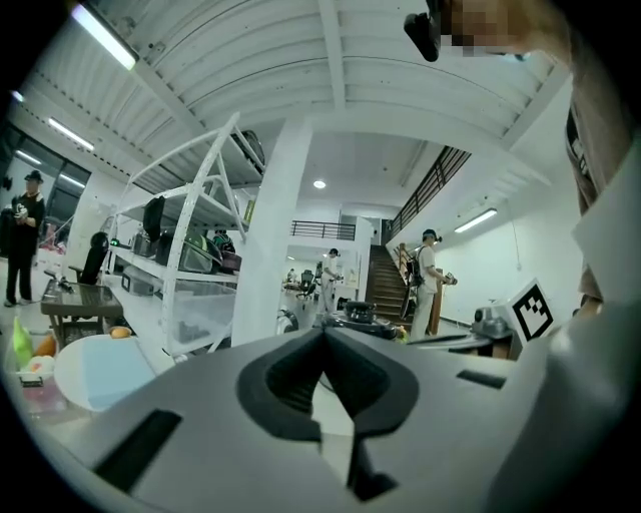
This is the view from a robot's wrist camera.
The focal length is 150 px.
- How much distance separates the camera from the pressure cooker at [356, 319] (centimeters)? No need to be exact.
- Close to 45cm.
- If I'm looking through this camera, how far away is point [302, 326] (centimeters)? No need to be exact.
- Somewhere near 246cm.
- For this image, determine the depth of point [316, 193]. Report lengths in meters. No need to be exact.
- The camera is 7.49m from point [316, 193].
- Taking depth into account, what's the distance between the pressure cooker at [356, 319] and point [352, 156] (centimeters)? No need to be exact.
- That's roughly 639cm.
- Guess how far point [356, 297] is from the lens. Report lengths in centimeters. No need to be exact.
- Roughly 287cm from the viewpoint.
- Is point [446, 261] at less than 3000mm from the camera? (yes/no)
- No.
